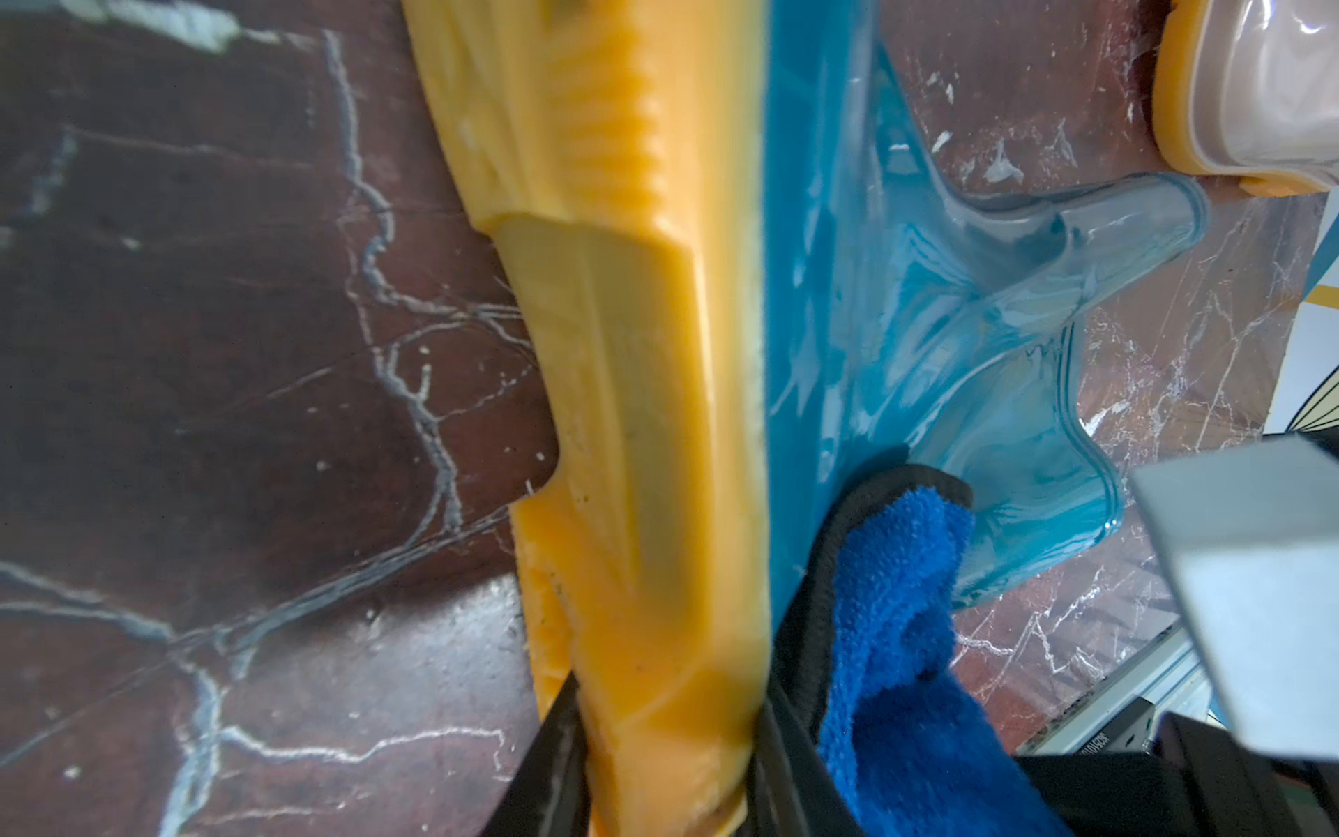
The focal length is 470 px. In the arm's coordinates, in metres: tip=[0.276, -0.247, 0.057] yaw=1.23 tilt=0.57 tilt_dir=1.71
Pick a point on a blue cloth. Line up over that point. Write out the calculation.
Blue cloth: at (923, 768)
Spot straight below the gripper: (667, 682)
Error right in the image ≈ 0.044 m
Error up in the image ≈ -0.016 m
Image right, in the arm's axes = (cos(yaw), sin(yaw)) = (cos(1.23), sin(1.23)) = (0.334, 0.942)
Image up, in the arm's axes = (-sin(yaw), cos(yaw)) = (-0.942, 0.334)
Move = error right × image right + error up × image up = 0.044 × (0.334, 0.942) + (-0.016) × (-0.942, 0.334) = (0.030, 0.036) m
Target = tip + move = (0.276, -0.247) + (0.030, 0.036) = (0.306, -0.211) m
Length of the move = √(0.030² + 0.036²) = 0.047 m
Lined up before the move (within 0.02 m)? 0.047 ≥ 0.02, so no
